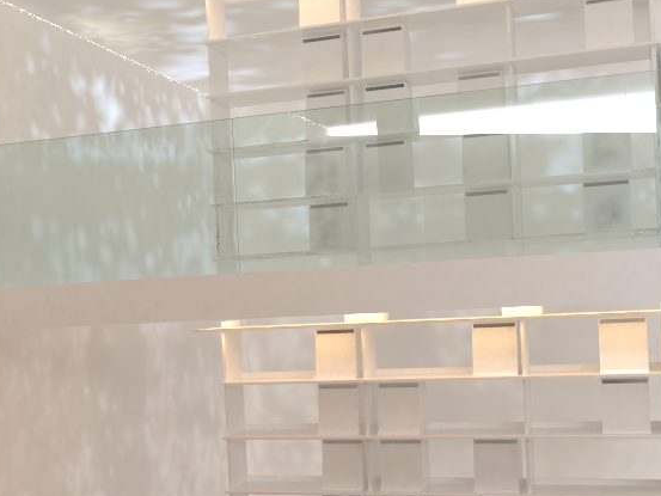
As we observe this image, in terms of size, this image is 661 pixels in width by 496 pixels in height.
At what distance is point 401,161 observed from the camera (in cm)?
503

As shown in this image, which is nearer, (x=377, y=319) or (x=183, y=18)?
(x=377, y=319)

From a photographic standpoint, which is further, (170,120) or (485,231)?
(170,120)

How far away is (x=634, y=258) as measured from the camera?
4.64m

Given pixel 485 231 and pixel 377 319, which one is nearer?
pixel 485 231

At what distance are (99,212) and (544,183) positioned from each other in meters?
2.21

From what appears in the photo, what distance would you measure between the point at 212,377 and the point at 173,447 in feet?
3.55

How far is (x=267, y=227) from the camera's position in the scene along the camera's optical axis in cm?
518

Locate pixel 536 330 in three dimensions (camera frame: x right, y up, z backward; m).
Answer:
(1.89, -0.77, -10.00)

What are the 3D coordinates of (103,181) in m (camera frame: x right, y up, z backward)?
(-1.17, 0.35, -5.43)

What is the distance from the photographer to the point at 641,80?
477 centimetres

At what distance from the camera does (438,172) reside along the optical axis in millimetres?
4980

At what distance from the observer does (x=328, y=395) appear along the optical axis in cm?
629

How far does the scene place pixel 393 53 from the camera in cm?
625

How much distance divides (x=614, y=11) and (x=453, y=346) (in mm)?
4776

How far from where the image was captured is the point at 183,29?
7.65 m

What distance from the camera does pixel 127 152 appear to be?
5395 millimetres

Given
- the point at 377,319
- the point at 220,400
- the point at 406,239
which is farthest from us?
the point at 220,400

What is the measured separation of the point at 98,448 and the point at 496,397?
13.6 feet

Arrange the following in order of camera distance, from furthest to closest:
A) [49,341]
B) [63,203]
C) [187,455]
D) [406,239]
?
[187,455], [49,341], [63,203], [406,239]

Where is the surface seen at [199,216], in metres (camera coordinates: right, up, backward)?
(-0.66, 0.16, -5.28)

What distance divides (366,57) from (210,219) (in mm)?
1614

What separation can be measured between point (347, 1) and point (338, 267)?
1.94 metres
